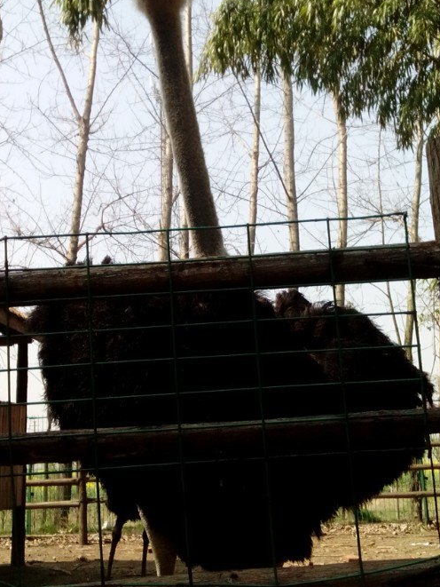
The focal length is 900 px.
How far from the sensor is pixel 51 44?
1976cm

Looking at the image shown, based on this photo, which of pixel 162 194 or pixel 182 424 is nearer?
pixel 182 424

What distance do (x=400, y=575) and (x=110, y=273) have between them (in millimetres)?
978

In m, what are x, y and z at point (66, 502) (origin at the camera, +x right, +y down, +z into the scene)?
(-1.51, 2.05, 8.87)

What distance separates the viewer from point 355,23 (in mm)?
11225

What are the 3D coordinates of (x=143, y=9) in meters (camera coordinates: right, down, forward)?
(-0.48, -1.77, 5.59)

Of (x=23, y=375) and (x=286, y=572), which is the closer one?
(x=286, y=572)

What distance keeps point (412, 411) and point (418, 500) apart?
24.8 feet

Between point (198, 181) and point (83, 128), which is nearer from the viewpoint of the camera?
point (198, 181)

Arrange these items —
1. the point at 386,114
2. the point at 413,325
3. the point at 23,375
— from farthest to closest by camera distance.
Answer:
the point at 386,114 → the point at 23,375 → the point at 413,325

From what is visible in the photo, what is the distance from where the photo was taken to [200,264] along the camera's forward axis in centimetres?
219

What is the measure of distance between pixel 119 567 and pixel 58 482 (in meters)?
1.65

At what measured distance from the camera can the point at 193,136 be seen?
5163mm

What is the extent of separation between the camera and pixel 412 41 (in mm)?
10858

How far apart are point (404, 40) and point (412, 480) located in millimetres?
5295

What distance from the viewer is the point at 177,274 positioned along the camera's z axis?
217 cm

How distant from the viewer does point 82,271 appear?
2172mm

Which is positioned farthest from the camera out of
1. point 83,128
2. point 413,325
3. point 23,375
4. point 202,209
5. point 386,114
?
point 83,128

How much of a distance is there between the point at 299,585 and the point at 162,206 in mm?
18162

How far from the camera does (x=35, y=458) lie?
6.84 feet

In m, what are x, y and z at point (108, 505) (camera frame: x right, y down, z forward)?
(-0.41, 0.78, 3.34)

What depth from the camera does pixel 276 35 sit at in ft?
37.9

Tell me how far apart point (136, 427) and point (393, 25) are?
9.83m
